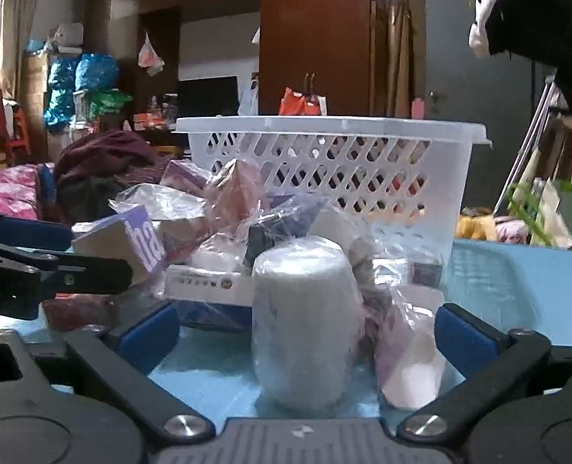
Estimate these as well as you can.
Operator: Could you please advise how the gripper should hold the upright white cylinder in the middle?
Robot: Gently, around its sides
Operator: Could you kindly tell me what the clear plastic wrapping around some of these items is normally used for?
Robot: It is normally used to cover and protect items.
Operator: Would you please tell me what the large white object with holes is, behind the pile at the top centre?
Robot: A plastic basket
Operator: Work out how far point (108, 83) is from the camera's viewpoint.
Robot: 307 cm
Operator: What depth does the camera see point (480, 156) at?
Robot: 255 cm
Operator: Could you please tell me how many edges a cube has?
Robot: A cube has twelve edges.
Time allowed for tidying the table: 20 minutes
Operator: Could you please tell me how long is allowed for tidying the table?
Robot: 20 minutes
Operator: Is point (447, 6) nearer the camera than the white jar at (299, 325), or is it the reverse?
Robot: The white jar at (299, 325)
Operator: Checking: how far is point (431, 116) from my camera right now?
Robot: 262 cm
